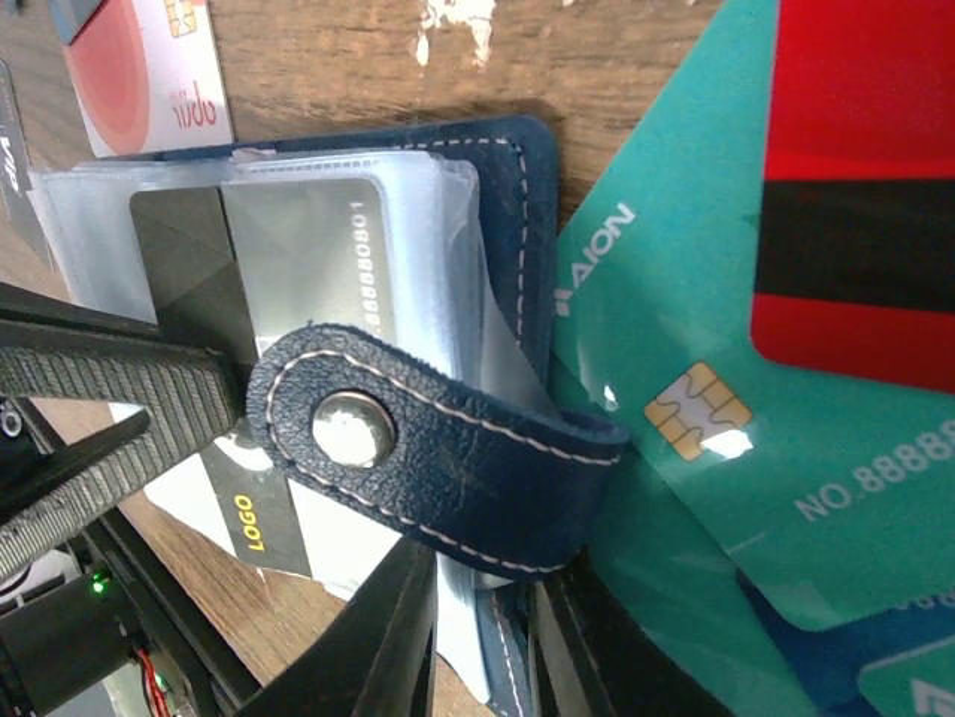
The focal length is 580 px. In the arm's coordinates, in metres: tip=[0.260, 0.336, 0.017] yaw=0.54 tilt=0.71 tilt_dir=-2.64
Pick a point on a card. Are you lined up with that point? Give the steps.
Card: pixel (143, 63)
Spot straight below the gripper: (484, 568)
Error right in the picture ≈ -0.108 m
Error up in the picture ≈ 0.079 m
Picture right, in the arm's axes = (cos(yaw), sin(yaw)) = (cos(0.54), sin(0.54)) = (0.858, 0.514)
Picture up, in the arm's axes = (-sin(yaw), cos(yaw)) = (-0.514, 0.858)
Move = error right × picture right + error up × picture up = -0.108 × (0.858, 0.514) + 0.079 × (-0.514, 0.858) = (-0.133, 0.012) m
Target = tip + move = (0.260, 0.336) + (-0.133, 0.012) = (0.127, 0.348) m
Length of the move = √((-0.133)² + 0.012²) = 0.134 m
Lined up (within 0.02 m)? 0.134 ≥ 0.02, so no
